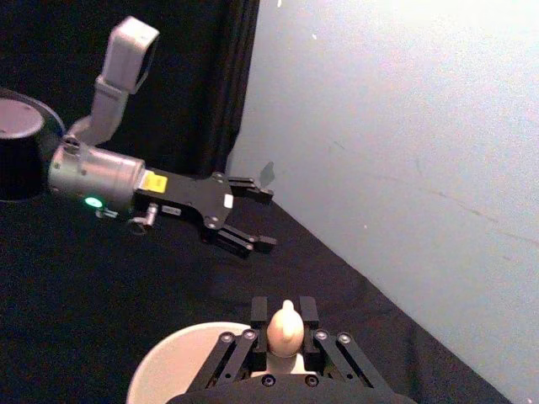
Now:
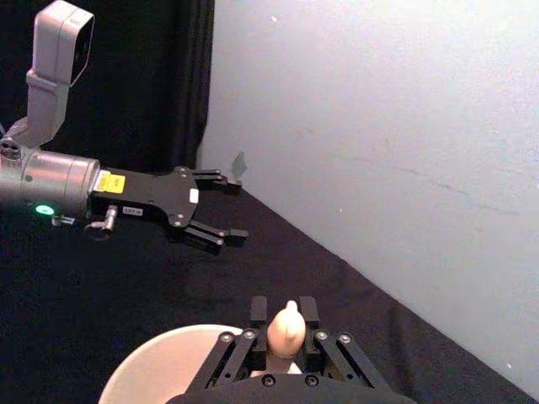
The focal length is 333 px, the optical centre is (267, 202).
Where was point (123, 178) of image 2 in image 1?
[165, 178]
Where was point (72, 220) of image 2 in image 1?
[115, 213]
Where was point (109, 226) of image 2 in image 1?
[149, 222]
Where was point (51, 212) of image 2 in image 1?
[99, 205]
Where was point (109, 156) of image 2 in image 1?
[145, 156]
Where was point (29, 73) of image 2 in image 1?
[98, 79]
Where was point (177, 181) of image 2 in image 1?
[213, 186]
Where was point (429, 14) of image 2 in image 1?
[470, 41]
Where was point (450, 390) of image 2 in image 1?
out of view
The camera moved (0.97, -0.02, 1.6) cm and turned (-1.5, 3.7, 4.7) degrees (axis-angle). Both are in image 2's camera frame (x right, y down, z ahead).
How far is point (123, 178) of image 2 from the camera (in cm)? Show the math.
In image 1: (165, 178)
Lens distortion: small
Without the rotation = (165, 178) rotated by (1.5, -3.7, -4.7) degrees = (139, 178)
Parallax in x = 139 - 123 = 16 px
Pixels from centre = 139 - 267 = -128 px
Depth = (focal length * move right - pixels from centre * move ahead) / parallax = (333 * 0.97 - (-128) * 1.6) / 16 = (323.01 - (-204.8)) / 16 = 527.81 / 16 = 33.0 cm
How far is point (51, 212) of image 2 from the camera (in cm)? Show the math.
In image 1: (99, 205)
Lens distortion: small
Without the rotation = (99, 205) rotated by (1.5, -3.7, -4.7) degrees = (72, 211)
Parallax in x = 72 - 51 = 21 px
Pixels from centre = 72 - 267 = -195 px
Depth = (focal length * move right - pixels from centre * move ahead) / parallax = (333 * 0.97 - (-195) * 1.6) / 21 = (323.01 - (-312)) / 21 = 635.01 / 21 = 30.2 cm
